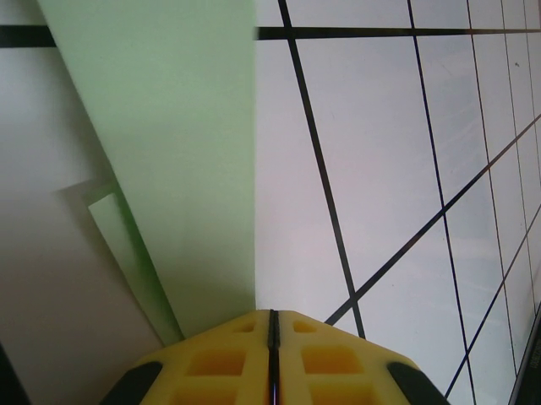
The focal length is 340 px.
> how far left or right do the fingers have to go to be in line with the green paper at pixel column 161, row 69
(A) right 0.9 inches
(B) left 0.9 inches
B
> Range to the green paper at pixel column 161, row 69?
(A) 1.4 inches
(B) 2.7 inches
B
